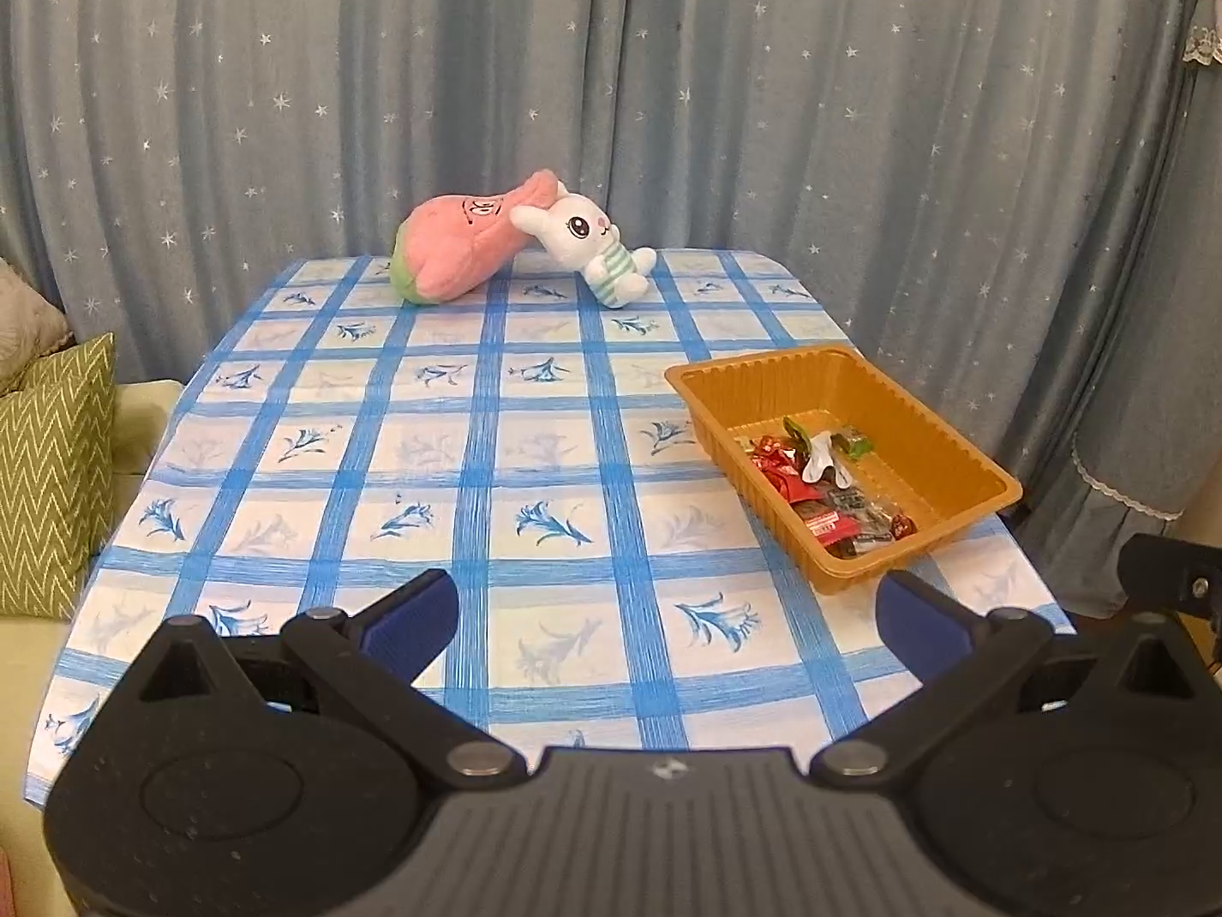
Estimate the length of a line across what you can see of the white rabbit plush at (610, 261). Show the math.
Physical span: about 16.0 cm
Edges: (550, 207), (645, 292)
Span in pixels = sqrt((645 - 550)^2 + (292 - 207)^2) = 127 px
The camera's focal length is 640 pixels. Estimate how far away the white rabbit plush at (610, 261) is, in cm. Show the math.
Distance = focal length * physical span / span in pixels = 640 * 16.0 / 127 = 80.6 cm
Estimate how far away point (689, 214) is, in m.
1.029
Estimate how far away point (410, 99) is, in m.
0.856
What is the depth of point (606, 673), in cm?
39.1
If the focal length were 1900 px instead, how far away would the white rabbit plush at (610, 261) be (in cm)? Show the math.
Distance = focal length * physical span / span in pixels = 1900 * 16.0 / 127 = 239.4 cm
